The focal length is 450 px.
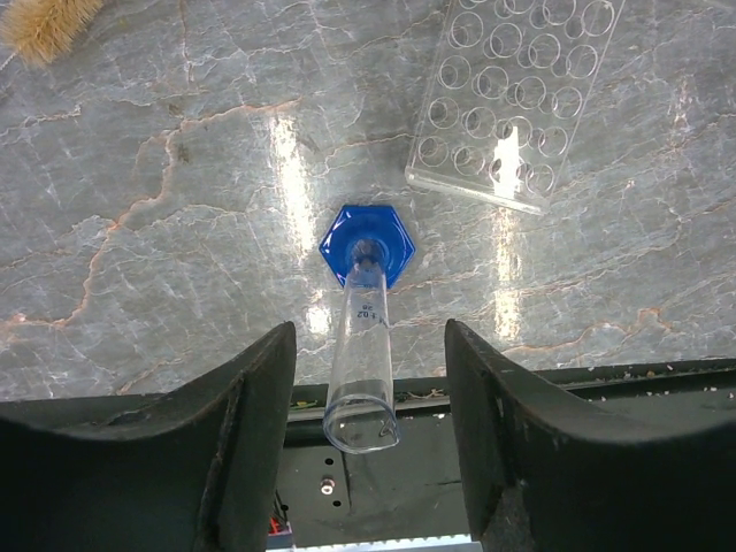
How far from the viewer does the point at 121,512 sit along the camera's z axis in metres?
0.054

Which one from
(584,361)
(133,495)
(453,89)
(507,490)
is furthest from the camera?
(584,361)

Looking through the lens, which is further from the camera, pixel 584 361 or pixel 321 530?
pixel 321 530

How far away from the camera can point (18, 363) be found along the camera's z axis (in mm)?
306

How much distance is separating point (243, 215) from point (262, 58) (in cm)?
8.8

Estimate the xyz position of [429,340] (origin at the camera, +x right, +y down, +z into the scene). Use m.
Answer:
(0.036, 0.042, 0.300)

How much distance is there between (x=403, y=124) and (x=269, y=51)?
81 millimetres

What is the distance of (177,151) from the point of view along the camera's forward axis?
0.257 metres

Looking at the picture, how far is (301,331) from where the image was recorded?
29.7cm

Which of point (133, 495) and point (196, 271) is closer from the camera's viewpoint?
point (133, 495)

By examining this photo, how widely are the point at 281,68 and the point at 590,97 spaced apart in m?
0.170

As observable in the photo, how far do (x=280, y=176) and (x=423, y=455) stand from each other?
22.0 centimetres

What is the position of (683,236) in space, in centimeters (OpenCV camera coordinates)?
(19.0, -2.5, 27.5)

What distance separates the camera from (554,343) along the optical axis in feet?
0.986

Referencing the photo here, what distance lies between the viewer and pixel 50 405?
31.8cm

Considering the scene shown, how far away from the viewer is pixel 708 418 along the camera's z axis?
1.050ft

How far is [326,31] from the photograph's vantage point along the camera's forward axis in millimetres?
236

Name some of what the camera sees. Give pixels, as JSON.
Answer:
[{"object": "clear graduated cylinder", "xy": [362, 346]}]
